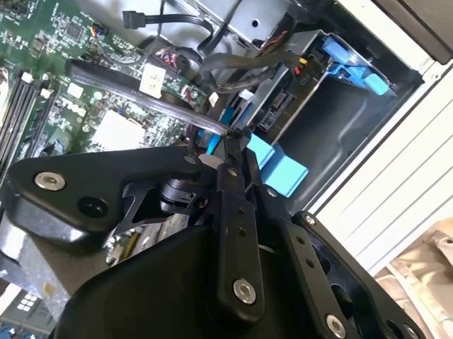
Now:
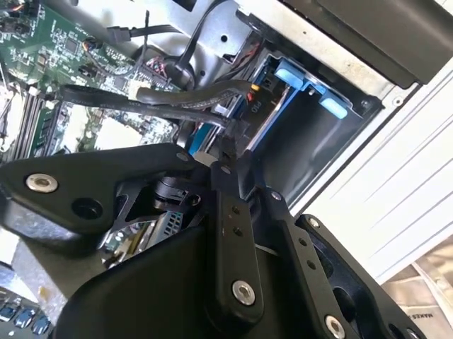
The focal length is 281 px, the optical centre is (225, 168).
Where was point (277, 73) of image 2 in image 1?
[326, 48]
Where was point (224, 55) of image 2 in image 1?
[253, 40]
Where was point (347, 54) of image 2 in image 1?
[397, 29]
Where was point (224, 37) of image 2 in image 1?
[255, 22]
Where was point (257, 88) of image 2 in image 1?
[305, 62]
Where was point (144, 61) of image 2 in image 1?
[154, 51]
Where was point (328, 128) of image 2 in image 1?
[353, 112]
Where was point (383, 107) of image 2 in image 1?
[423, 82]
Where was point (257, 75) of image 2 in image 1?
[305, 50]
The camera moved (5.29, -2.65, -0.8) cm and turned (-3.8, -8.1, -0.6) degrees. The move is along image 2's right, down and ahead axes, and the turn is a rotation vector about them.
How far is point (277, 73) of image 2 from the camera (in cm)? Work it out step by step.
Same point in image 1: (326, 48)
Lens distortion: small
With the camera's turn undone = (326, 48) rotated by (3.8, 8.1, 0.6) degrees = (379, 18)
Parallax in x = 379 - 277 = 102 px
Pixels from centre = 379 - 225 = 154 px
Depth = (focal length * move right - pixels from centre * move ahead) / parallax = (281 * 5.29 - 154 * (-0.8)) / 102 = (1486.49 - (-123.2)) / 102 = 1609.69 / 102 = 15.8 cm
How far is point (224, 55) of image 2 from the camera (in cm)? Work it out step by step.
Same point in image 1: (253, 40)
Lens distortion: small
With the camera's turn undone = (253, 40) rotated by (3.8, 8.1, 0.6) degrees = (297, 14)
Parallax in x = 297 - 224 = 73 px
Pixels from centre = 297 - 225 = 72 px
Depth = (focal length * move right - pixels from centre * move ahead) / parallax = (281 * 5.29 - 72 * (-0.8)) / 73 = (1486.49 - (-57.6)) / 73 = 1544.09 / 73 = 21.2 cm
